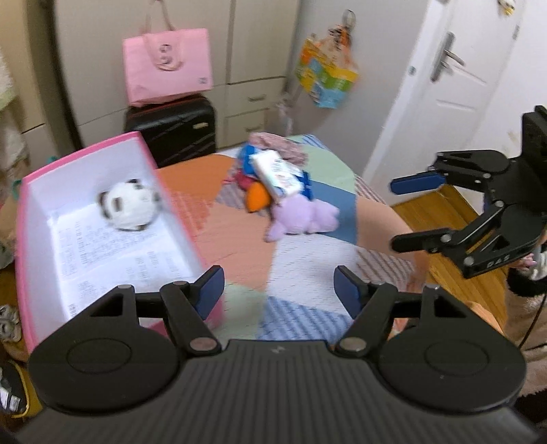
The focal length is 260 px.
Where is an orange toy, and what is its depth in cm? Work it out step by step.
Position in the image: (258, 198)
Edges: (249, 185), (262, 210)
Size in the image = sqrt((262 - 249)^2 + (210 - 185)^2) = 28 px
Physical size: about 4.2 cm
Distance = focal length * physical size / size in the image = 260 * 4.2 / 28 = 39.0 cm
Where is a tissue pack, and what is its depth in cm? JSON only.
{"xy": [279, 172], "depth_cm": 37.5}
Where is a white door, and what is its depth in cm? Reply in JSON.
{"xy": [455, 89], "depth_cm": 82.4}
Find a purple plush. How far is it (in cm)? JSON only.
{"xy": [301, 219], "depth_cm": 36.3}
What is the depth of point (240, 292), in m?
0.31
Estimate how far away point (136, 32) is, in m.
0.64
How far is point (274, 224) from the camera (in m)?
0.37
